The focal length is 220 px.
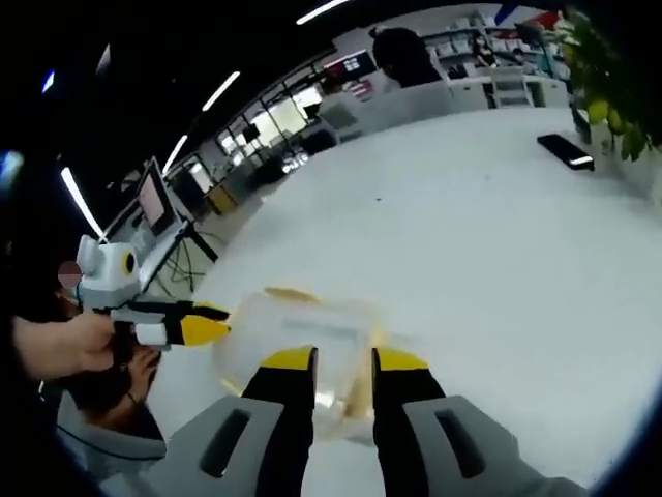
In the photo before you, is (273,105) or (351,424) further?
(273,105)

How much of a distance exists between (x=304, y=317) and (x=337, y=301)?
5.0cm

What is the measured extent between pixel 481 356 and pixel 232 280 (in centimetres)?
47.7

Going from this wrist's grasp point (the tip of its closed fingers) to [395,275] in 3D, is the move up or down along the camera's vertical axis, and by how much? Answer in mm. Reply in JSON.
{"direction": "up", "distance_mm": 26}

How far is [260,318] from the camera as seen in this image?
31.4cm

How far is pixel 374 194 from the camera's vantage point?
1.427 feet

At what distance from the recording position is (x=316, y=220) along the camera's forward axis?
0.468m

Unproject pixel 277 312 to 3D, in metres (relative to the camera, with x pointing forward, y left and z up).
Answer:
(0.307, 0.092, -0.089)

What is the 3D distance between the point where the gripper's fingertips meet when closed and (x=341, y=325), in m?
0.120

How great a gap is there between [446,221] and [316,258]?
214mm

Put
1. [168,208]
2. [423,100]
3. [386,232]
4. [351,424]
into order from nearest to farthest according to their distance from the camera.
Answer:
[351,424] < [386,232] < [168,208] < [423,100]

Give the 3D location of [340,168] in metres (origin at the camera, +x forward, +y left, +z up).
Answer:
(0.672, -0.003, 0.270)

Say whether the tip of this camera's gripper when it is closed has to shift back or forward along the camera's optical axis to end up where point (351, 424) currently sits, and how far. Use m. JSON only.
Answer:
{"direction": "forward", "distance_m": 0.025}

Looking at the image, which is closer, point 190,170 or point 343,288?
point 343,288

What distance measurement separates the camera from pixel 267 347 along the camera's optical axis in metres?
0.264

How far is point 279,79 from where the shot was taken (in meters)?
4.019

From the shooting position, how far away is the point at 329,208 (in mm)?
482

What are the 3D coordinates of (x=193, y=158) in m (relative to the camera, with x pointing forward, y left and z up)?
(4.406, 3.790, 2.418)

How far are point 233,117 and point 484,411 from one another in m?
6.223

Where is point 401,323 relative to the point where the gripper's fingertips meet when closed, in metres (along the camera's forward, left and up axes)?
(0.084, -0.052, -0.018)

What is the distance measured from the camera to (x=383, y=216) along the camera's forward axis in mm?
363

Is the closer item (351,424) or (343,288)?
(351,424)

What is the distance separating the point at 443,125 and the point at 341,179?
0.421 m

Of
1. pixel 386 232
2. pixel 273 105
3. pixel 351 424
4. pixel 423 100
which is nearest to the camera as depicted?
pixel 351 424

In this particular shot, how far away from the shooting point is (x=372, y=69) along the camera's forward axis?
7.325 feet

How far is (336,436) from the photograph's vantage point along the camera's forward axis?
0.482ft

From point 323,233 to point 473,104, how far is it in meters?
2.652
